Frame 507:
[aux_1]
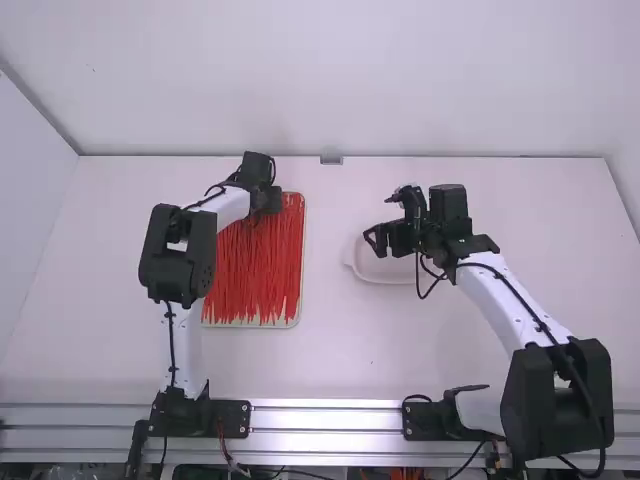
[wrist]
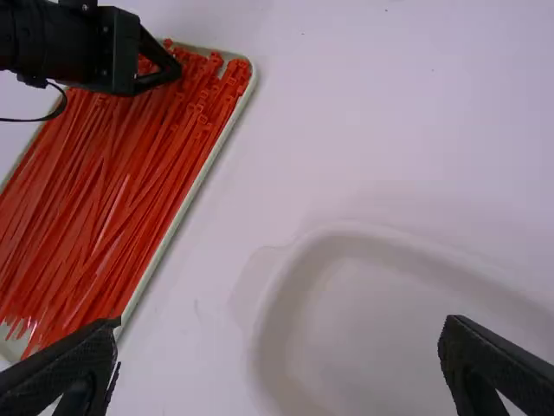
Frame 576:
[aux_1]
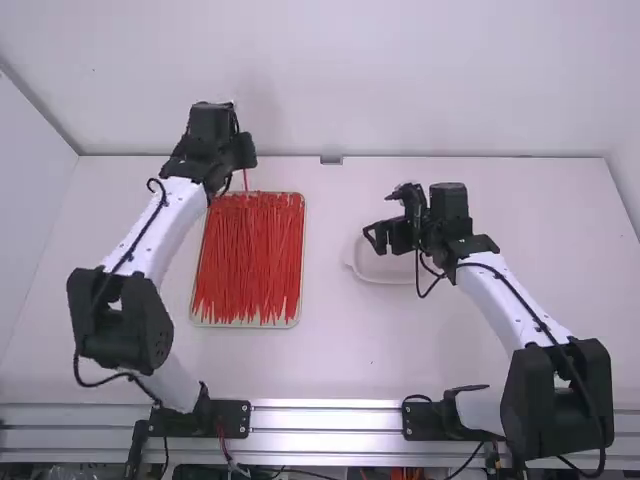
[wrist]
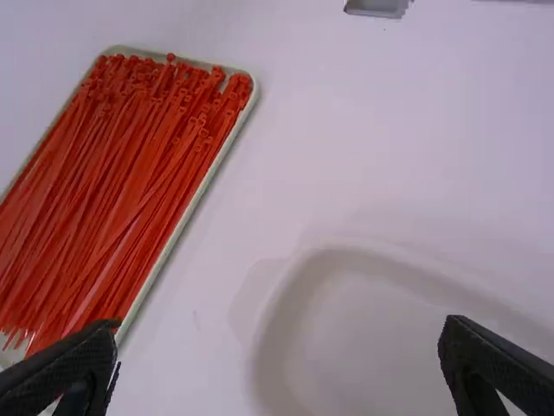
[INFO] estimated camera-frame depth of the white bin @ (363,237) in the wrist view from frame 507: 0.23 m
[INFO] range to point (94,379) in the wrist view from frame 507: 0.09 m
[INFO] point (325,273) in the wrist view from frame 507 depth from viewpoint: 0.26 m
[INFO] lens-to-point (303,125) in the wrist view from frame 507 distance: 0.32 m
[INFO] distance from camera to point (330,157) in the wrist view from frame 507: 0.30 m
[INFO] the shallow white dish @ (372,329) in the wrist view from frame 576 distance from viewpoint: 0.24 m
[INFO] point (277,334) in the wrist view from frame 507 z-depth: 0.24 m
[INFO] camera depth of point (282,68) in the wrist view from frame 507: 0.35 m
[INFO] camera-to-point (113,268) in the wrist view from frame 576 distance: 0.32 m
